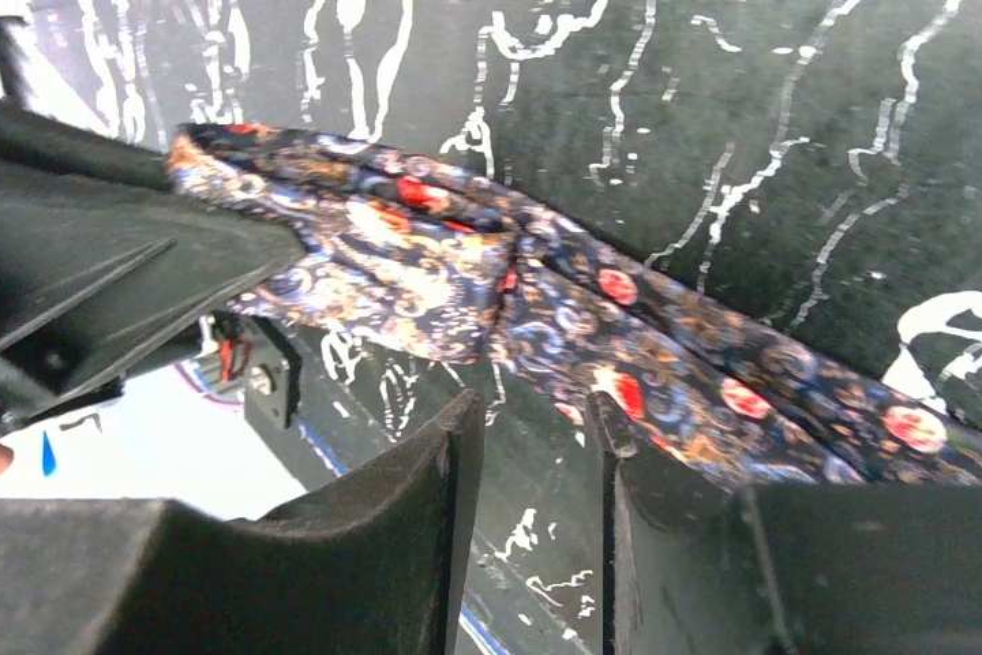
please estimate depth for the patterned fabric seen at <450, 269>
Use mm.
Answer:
181 millimetres or so.
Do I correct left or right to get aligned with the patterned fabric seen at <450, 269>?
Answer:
Left, that's it.
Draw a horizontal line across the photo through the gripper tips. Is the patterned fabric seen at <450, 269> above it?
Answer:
Yes.
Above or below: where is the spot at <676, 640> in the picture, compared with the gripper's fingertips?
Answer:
In the picture, the spot at <676, 640> is below the gripper's fingertips.
